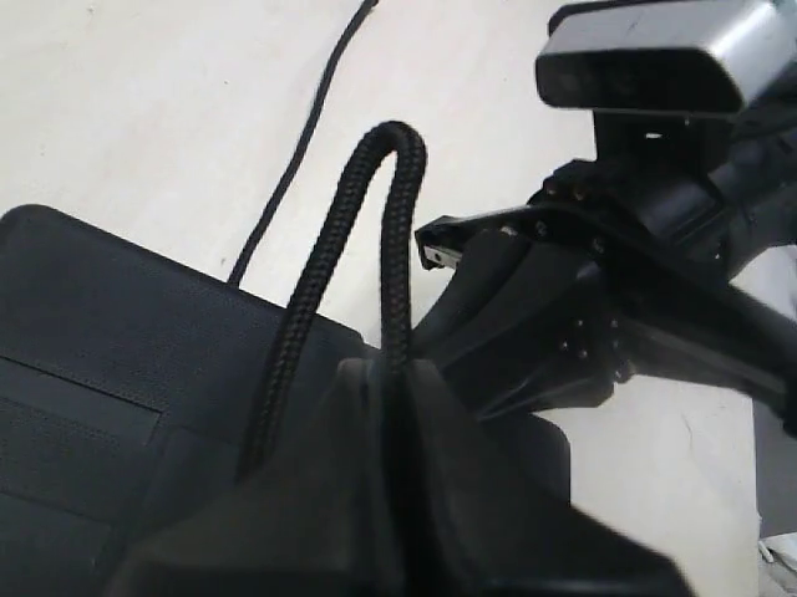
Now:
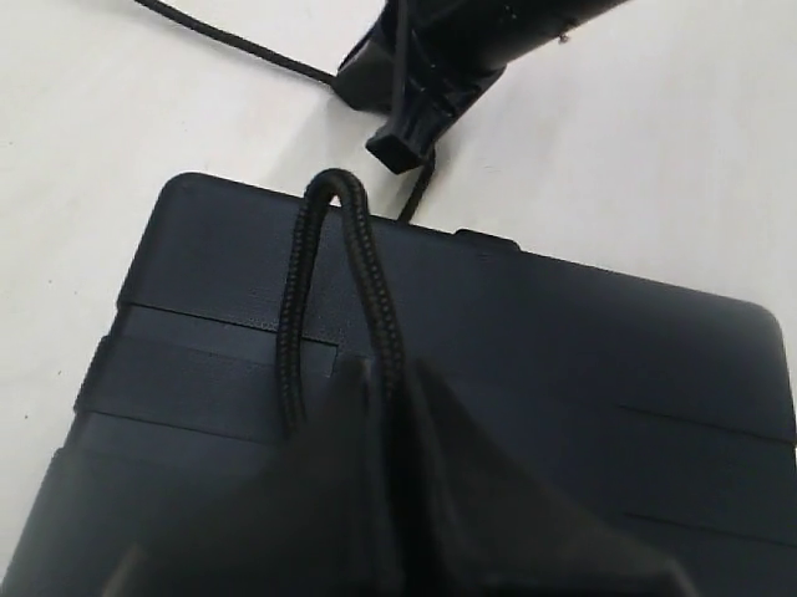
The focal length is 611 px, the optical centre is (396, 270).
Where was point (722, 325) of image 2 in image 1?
[522, 440]
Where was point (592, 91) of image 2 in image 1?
[451, 205]
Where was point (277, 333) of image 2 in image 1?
[101, 393]
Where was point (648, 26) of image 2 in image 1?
[506, 160]
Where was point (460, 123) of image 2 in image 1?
hidden
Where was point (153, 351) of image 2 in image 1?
out of view
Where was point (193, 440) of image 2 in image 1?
out of view
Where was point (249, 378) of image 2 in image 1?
[54, 436]
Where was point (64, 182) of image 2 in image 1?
out of view
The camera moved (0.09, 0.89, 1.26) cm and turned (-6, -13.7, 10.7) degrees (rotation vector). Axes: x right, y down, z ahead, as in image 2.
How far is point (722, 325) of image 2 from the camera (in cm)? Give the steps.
Same point in image 1: (522, 440)
Lens distortion: small
Corrected for the turn = (522, 440) rotated by (6, 13.7, -10.7) degrees = (706, 343)
Disparity in y = 343 - 325 = 18 px
Pixels from centre = 343 - 270 = 73 px
Depth = (focal length * move down - pixels from centre * move ahead) / disparity = (611 * 0.89 - 73 * 1.26) / 18 = (543.79 - 91.98) / 18 = 451.81 / 18 = 25.1 cm
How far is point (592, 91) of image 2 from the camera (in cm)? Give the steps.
Same point in image 1: (451, 205)
Lens distortion: small
Corrected for the turn = (451, 205) rotated by (6, 13.7, -10.7) degrees = (586, 110)
Disparity in y = 110 - 91 = 19 px
Pixels from centre = 110 - 270 = -160 px
Depth = (focal length * move down - pixels from centre * move ahead) / disparity = (611 * 0.89 - (-160) * 1.26) / 19 = (543.79 - (-201.6)) / 19 = 745.39 / 19 = 39.2 cm
